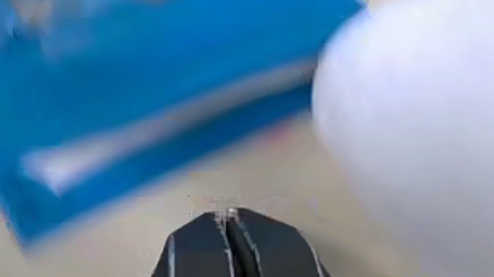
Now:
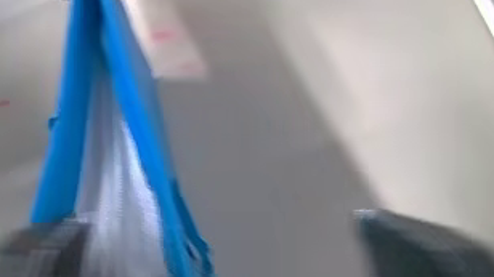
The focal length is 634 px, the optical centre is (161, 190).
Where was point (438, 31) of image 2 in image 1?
out of view
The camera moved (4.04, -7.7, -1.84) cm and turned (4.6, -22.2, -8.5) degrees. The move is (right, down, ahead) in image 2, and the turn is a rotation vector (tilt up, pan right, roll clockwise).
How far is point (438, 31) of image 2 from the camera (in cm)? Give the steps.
Match in image 1: out of view, so can't triangulate
Estimated depth ≈ 22.9 cm
